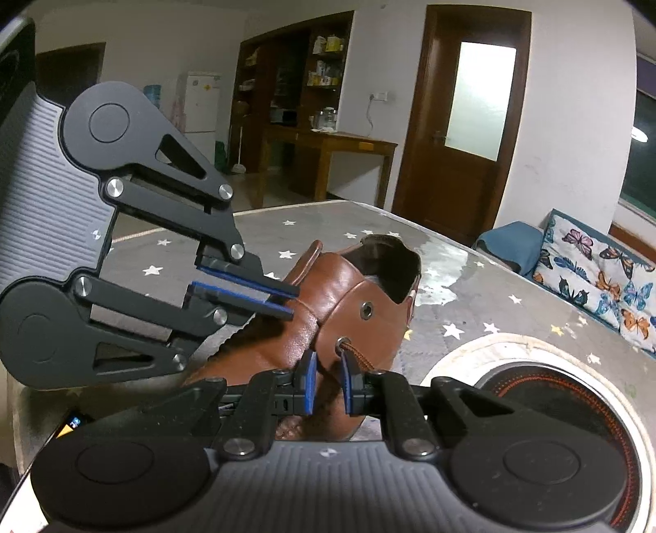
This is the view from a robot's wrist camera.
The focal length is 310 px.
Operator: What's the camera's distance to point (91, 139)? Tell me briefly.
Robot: Point (91, 139) has a depth from the camera of 8.0 centimetres.
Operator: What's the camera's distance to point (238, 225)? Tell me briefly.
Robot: Point (238, 225) has a depth from the camera of 47.8 centimetres.
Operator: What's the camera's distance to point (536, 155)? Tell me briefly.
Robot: Point (536, 155) has a depth from the camera of 145.4 centimetres.
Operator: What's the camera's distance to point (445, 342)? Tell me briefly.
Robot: Point (445, 342) has a depth from the camera of 28.7 centimetres.
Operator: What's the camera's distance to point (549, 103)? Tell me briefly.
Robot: Point (549, 103) has a depth from the camera of 125.9 centimetres.
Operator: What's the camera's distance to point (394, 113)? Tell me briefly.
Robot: Point (394, 113) has a depth from the camera of 214.4 centimetres.
